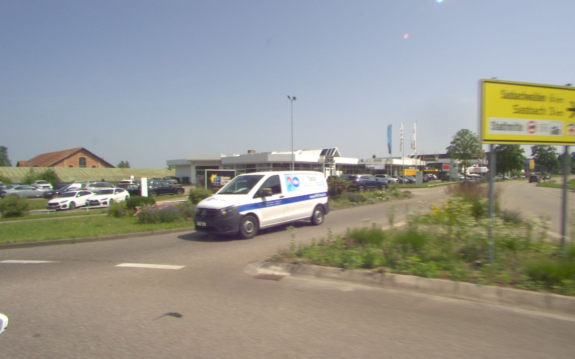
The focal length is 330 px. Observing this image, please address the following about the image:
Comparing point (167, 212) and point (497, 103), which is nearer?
point (497, 103)

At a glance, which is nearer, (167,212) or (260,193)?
(260,193)

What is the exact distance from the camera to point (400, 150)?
135 feet

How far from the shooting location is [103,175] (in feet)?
246

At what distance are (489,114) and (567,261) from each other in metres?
2.34

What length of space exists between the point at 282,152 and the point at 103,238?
2046 inches

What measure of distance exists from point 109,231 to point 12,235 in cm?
278

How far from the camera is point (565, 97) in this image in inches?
223

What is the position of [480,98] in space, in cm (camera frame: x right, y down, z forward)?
(308, -124, 516)

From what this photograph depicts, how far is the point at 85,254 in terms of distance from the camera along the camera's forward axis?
7556mm

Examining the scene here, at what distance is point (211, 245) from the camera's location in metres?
8.26

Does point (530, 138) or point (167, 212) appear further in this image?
point (167, 212)

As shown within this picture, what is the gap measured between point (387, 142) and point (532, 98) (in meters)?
37.7

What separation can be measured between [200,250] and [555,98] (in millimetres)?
7655

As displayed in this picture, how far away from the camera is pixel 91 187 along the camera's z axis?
110 feet

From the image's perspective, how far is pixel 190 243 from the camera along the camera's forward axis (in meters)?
8.66

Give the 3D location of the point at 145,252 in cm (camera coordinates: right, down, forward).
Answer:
(-327, 163, 763)

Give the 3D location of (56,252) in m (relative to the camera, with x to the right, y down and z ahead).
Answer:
(-5.56, 1.69, 8.03)

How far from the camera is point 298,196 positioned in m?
10.7

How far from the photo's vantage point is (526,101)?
540 cm

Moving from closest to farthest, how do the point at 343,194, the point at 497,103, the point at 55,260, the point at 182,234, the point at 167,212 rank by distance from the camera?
the point at 497,103
the point at 55,260
the point at 182,234
the point at 167,212
the point at 343,194

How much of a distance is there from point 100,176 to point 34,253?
74.9m

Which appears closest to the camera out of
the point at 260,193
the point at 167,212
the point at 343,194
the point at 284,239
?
the point at 284,239
